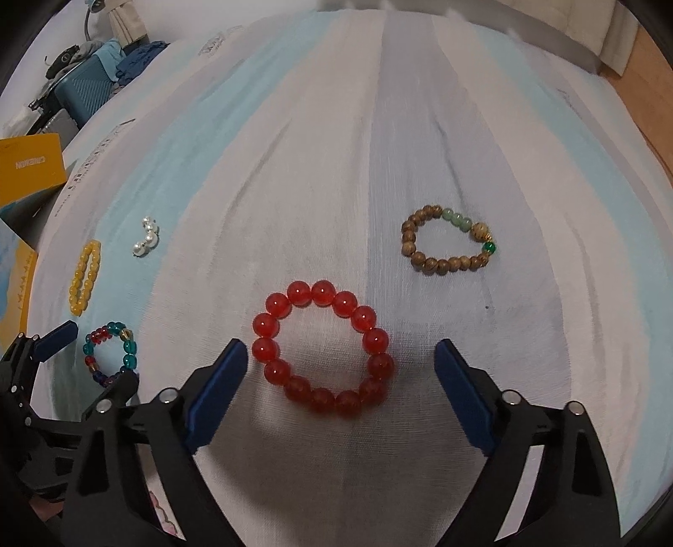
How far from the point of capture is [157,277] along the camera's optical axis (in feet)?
0.502

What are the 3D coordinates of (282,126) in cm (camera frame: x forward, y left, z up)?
(22.7, 6.2, 14.9)

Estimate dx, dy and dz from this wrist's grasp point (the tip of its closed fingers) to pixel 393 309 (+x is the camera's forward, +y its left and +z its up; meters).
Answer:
(0.010, -0.026, 0.017)

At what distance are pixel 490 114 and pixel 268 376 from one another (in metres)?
0.366

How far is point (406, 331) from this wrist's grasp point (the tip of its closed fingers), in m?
0.033

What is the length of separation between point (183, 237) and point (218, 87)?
331mm

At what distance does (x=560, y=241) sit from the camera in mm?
156

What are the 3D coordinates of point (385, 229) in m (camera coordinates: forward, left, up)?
(0.162, -0.027, 0.028)

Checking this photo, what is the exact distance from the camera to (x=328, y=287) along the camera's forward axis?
0.466ft

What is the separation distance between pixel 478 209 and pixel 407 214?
0.057 meters

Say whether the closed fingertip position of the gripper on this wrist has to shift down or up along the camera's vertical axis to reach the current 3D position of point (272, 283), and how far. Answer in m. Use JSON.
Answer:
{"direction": "up", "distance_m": 0.031}

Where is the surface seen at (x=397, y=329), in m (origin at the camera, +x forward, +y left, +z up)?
(0.135, -0.029, -0.030)

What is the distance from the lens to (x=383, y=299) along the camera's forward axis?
14.2 cm

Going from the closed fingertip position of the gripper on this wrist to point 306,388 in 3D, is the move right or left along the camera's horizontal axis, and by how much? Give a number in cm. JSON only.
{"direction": "left", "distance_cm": 2.0}

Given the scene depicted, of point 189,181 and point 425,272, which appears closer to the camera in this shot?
point 425,272

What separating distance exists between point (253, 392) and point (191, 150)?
251mm

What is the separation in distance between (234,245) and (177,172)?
134 mm

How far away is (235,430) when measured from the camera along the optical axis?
0.370ft

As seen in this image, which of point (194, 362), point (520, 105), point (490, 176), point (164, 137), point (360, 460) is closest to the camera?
point (360, 460)

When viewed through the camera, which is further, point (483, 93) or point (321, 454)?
point (483, 93)

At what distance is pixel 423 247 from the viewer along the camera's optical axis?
0.155 meters

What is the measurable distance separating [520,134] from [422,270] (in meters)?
0.254

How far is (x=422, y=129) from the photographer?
22.0 cm

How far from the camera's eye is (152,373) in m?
0.124

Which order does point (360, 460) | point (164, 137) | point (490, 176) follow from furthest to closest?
point (164, 137) → point (490, 176) → point (360, 460)

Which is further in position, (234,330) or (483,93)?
(483,93)

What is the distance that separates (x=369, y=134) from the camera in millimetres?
214
